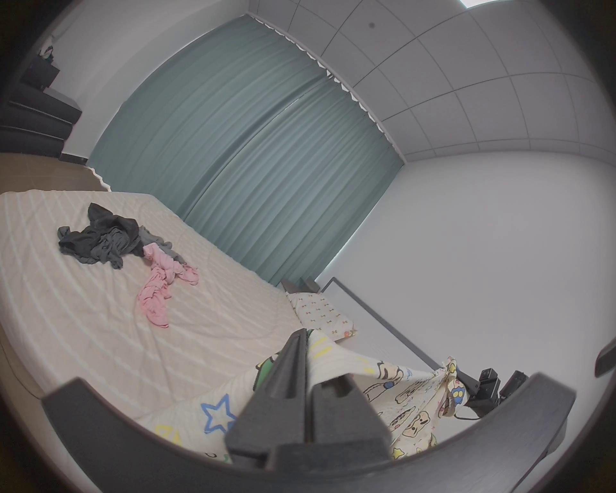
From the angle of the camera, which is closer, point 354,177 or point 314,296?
point 314,296

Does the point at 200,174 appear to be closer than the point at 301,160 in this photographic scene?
Yes

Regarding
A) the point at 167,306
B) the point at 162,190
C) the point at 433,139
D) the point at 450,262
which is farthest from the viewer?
the point at 433,139

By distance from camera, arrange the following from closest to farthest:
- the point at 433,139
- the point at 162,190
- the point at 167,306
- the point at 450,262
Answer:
the point at 167,306 < the point at 450,262 < the point at 162,190 < the point at 433,139

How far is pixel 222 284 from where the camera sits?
943 millimetres

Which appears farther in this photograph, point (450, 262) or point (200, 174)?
point (200, 174)

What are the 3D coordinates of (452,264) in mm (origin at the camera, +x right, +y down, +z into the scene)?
(1029, 127, 935)

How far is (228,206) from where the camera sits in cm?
160.1

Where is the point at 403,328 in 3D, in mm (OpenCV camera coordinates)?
(642, 549, 941)

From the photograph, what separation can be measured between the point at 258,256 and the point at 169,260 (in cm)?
124.7

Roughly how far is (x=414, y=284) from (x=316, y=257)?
3.949ft

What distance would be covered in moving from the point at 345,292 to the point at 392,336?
2.237 ft

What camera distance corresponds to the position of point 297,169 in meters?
1.741

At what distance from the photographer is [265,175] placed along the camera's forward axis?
1649mm

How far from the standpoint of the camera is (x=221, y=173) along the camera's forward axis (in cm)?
150.1

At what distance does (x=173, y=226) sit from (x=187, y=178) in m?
0.682

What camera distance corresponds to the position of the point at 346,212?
2.057 metres

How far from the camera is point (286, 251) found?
1920 millimetres

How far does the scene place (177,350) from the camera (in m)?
0.376

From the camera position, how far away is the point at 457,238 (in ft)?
3.289

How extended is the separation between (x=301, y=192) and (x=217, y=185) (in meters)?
0.908

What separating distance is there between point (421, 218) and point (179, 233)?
6.819 feet

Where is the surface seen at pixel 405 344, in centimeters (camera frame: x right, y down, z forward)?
(62.0, 61.7, 85.1)
